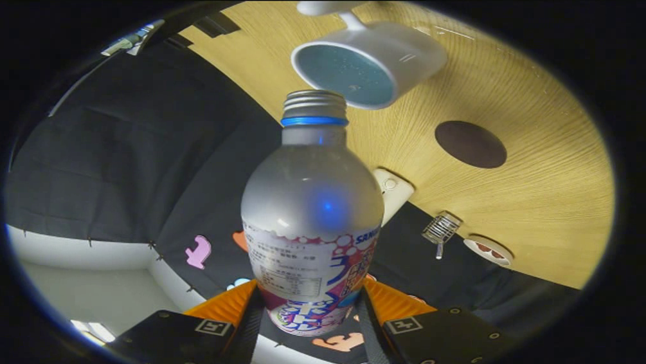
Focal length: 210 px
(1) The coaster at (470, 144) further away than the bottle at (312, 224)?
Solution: yep
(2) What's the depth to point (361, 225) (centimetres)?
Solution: It's 7.5 cm away.
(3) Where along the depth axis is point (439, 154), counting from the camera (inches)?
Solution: 9.5 in.
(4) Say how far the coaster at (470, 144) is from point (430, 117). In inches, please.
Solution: About 2.0 in, straight-line.
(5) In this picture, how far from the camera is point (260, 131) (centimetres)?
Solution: The camera is 83.2 cm from point (260, 131).
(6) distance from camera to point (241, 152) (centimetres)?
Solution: 82.9 cm from the camera.
